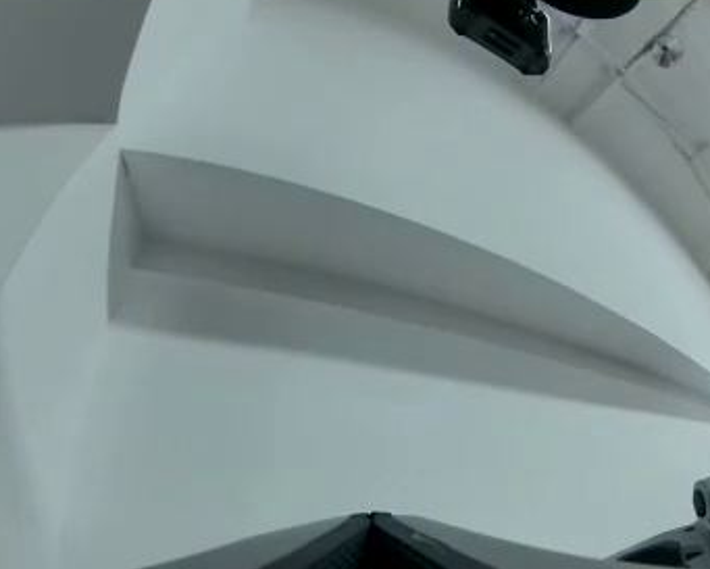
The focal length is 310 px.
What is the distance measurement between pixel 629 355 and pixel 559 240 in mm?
489

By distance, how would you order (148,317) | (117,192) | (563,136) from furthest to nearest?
(563,136) → (148,317) → (117,192)

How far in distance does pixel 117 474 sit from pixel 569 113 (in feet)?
7.978

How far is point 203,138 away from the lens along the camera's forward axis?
1.230ft

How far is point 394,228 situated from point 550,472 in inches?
20.95

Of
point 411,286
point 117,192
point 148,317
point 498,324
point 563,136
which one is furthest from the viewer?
point 563,136

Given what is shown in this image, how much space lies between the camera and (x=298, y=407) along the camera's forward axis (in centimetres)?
38.8

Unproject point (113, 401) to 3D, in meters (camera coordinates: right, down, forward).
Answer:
(-0.296, 0.125, 0.309)

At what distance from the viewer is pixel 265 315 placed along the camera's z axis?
1.469ft

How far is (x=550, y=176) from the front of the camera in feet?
2.684

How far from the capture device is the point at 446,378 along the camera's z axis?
49.9cm

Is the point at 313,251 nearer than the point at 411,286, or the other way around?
the point at 313,251

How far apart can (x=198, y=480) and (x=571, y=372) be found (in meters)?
0.793

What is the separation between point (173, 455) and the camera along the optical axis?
30.0 centimetres

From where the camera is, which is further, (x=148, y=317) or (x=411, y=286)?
(x=411, y=286)

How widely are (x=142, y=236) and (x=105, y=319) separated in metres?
0.143

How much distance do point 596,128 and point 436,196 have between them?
2.028 m

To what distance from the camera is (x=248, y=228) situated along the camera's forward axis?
1.452ft

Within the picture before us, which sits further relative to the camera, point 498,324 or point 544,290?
point 498,324

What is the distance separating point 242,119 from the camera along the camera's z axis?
1.386 feet

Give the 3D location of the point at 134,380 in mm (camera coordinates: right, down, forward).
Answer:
(-277, 106, 333)

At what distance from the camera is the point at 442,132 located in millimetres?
644

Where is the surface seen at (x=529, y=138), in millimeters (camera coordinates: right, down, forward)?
(550, -495, 942)
